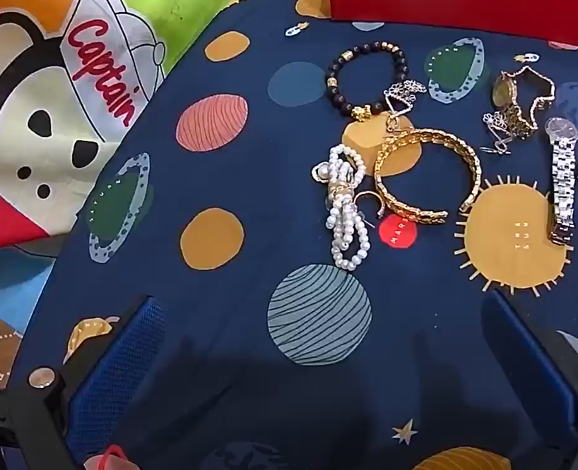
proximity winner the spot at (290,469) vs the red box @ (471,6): the spot at (290,469)
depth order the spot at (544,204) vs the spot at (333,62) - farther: the spot at (333,62)
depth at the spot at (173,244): 8.1 inches
